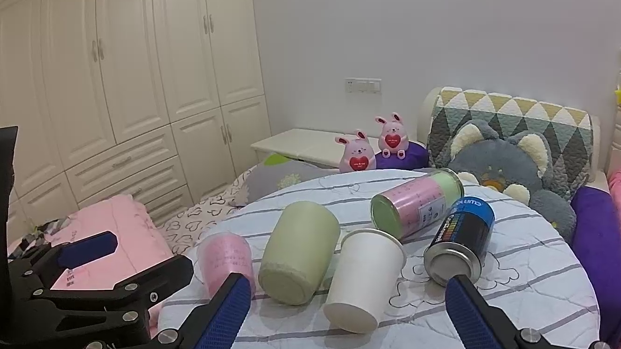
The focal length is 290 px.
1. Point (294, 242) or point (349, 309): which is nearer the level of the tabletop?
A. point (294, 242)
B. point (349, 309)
B.
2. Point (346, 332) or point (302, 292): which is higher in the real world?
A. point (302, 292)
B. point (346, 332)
A.
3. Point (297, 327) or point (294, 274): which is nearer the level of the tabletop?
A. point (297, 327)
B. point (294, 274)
A.
